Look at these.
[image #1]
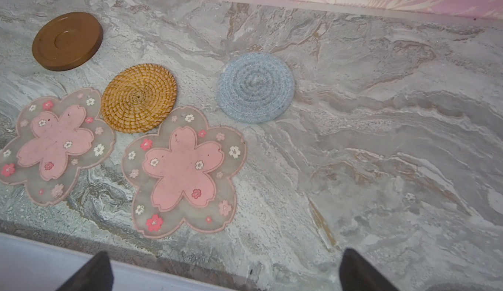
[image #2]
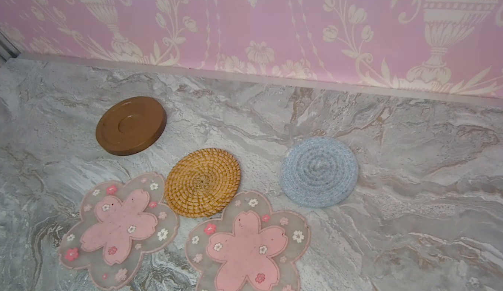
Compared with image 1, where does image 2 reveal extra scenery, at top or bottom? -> top
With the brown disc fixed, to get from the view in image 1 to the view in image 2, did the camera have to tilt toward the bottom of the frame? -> no
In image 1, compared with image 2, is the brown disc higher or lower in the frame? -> higher
